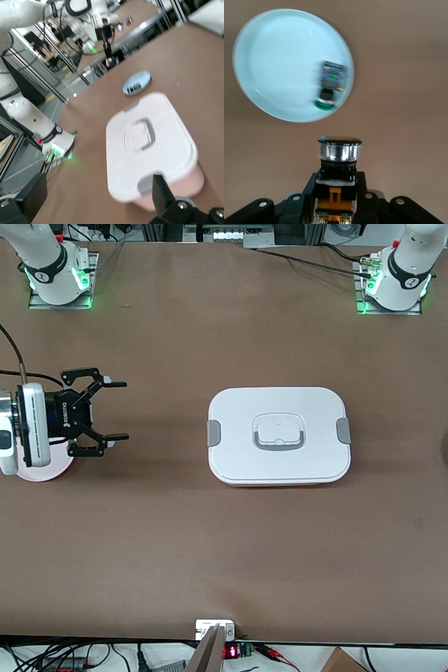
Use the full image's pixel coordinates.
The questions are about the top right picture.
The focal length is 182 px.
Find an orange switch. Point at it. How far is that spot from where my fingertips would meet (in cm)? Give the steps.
Where the fingertips would meet: pixel (338, 182), depth ≈ 16.4 cm
Orange switch: pixel (339, 150), depth ≈ 13.1 cm
Forward = object depth − fingertip depth = 13.1 − 16.4 = -3.3 cm
Right of the fingertips ≈ 0.3 cm
Down from the fingertips ≈ -3.6 cm
Total distance = √(forward² + right² + down²) = √((-3.3)² + 0.3² + (-3.6)²) = 4.9 cm
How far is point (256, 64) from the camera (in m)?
0.294
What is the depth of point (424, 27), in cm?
29.6
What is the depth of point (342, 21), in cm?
28.1
